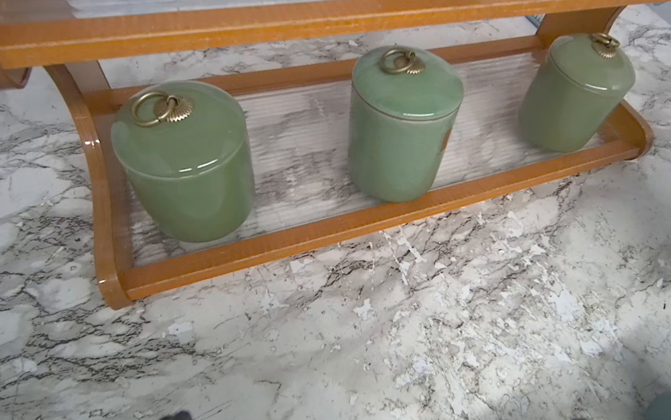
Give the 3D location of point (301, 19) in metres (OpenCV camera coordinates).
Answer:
(-0.016, -0.090, 0.199)

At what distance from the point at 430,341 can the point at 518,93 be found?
0.28m

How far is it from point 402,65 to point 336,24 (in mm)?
72

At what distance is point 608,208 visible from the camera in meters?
0.35

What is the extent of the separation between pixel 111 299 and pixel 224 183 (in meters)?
0.10

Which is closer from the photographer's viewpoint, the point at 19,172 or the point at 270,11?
the point at 270,11

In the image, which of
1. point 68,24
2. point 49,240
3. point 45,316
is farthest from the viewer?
point 49,240

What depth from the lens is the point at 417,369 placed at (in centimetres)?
26.7

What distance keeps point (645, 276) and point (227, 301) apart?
353mm

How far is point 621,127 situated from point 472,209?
18.6 cm

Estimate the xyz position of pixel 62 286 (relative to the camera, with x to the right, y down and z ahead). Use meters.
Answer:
(-0.186, 0.050, 0.285)

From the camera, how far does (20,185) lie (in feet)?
1.07

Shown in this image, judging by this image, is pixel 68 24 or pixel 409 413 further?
pixel 409 413

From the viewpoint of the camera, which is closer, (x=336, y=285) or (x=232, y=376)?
(x=232, y=376)

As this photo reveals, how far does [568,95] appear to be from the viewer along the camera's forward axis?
30.8 centimetres

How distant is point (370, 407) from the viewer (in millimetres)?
253

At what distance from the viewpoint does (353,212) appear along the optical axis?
0.31m

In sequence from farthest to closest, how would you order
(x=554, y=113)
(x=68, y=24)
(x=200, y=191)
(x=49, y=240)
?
(x=554, y=113) → (x=49, y=240) → (x=200, y=191) → (x=68, y=24)

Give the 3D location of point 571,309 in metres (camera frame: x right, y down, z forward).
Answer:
(0.192, 0.076, 0.297)

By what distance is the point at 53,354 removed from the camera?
26.2 centimetres

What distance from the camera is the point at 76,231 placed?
0.31 meters

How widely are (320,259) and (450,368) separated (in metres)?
0.12

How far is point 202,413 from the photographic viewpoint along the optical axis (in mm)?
247
